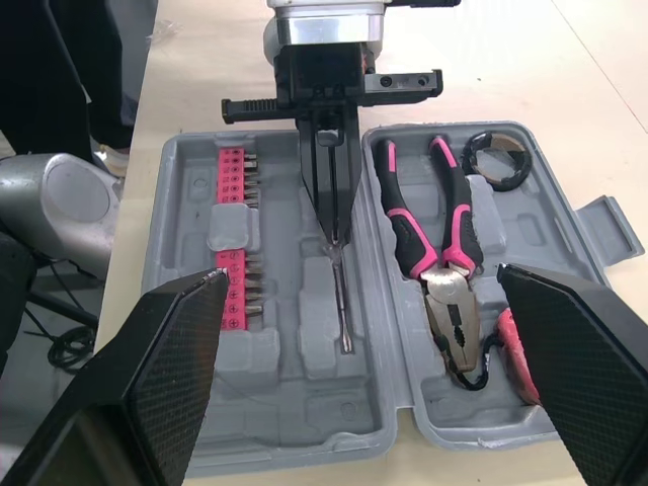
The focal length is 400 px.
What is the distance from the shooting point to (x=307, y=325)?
202 millimetres

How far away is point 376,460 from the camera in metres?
0.180

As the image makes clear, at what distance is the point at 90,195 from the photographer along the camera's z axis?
353mm

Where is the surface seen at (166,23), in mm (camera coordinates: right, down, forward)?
(-146, -200, 359)

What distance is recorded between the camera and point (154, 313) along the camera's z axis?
6.9 cm

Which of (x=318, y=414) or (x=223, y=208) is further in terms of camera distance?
(x=223, y=208)

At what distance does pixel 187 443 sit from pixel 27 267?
0.312m

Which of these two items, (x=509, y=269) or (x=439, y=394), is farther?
(x=439, y=394)

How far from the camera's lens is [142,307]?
71mm

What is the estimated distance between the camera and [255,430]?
0.596 feet

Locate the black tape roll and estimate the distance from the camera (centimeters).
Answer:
[471,162], 27.1 centimeters

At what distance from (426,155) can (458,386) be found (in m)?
0.159

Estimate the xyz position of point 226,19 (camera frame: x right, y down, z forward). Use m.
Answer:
(-0.093, -0.208, 0.368)

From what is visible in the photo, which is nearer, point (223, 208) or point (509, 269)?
point (509, 269)

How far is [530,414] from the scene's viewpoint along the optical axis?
18.4 cm

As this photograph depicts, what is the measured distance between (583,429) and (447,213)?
187 mm

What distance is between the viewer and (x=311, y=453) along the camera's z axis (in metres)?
0.168

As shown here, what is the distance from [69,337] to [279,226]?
85.1cm
